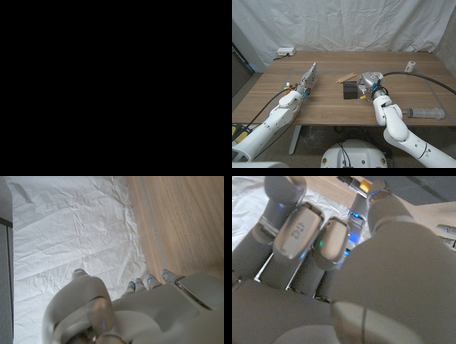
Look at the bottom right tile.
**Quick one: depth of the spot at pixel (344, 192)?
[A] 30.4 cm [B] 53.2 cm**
[B] 53.2 cm

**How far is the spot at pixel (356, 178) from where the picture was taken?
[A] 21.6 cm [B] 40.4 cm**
[B] 40.4 cm

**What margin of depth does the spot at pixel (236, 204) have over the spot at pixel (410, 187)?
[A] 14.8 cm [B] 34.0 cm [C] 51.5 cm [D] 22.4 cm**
[B] 34.0 cm

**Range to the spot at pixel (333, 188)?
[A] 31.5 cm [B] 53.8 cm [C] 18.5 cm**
[B] 53.8 cm

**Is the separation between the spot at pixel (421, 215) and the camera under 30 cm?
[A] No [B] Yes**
[A] No

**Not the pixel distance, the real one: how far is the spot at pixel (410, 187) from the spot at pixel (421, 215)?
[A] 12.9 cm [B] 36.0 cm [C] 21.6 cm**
[B] 36.0 cm

